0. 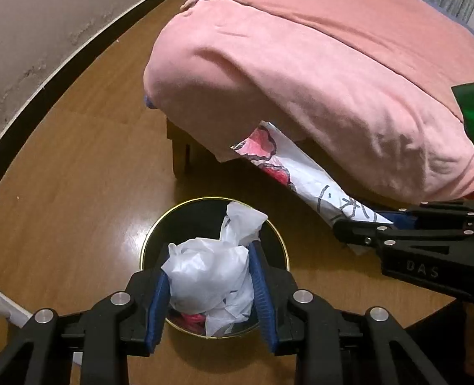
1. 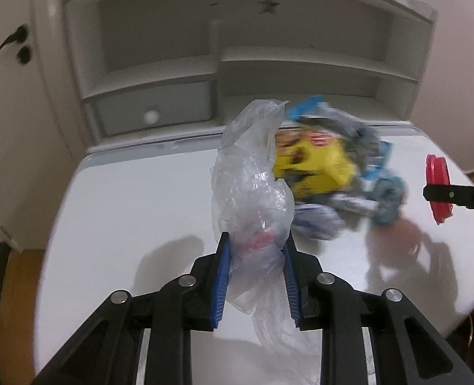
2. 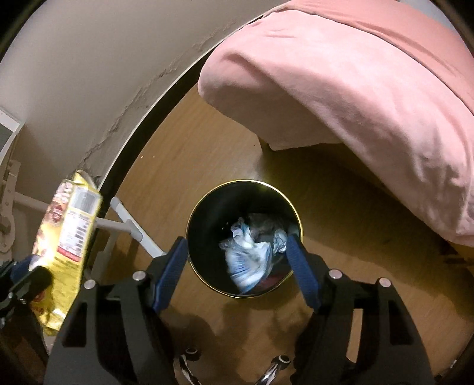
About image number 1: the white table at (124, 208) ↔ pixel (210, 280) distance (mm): 255
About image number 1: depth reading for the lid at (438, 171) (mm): 185
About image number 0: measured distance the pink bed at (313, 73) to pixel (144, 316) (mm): 406
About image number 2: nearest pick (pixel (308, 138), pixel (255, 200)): pixel (308, 138)
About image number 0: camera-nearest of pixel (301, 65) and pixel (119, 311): pixel (119, 311)
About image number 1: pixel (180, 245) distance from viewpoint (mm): 255
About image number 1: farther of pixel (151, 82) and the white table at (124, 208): pixel (151, 82)
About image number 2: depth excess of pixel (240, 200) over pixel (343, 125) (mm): 282
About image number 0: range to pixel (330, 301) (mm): 653
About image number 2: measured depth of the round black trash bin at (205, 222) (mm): 439
